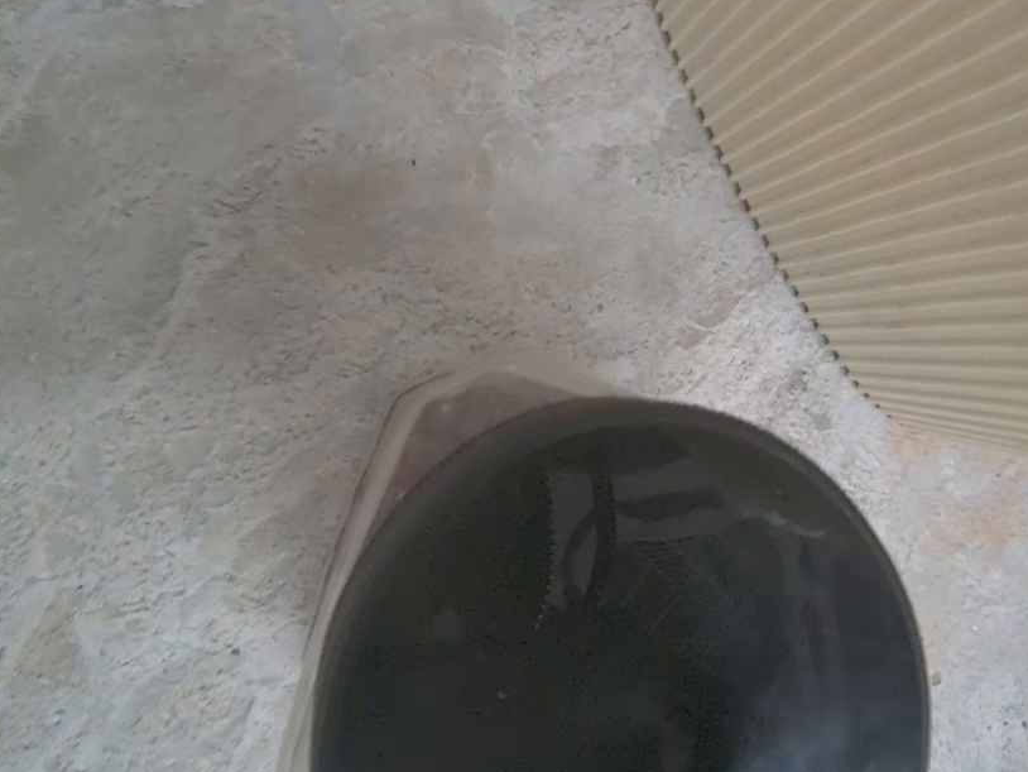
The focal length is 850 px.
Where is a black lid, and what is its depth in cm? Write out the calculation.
Pixel: (618, 756)
Edges: (316, 729), (925, 763)
Size in the image = sqrt((925 - 316)^2 + (763 - 729)^2) = 610 px
Physical size: about 7.3 cm
Depth = focal length * physical size / size in the image = 850 * 7.3 / 610 = 10.2 cm
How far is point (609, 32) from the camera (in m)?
0.223
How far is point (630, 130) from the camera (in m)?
0.225
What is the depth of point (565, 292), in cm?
22.0
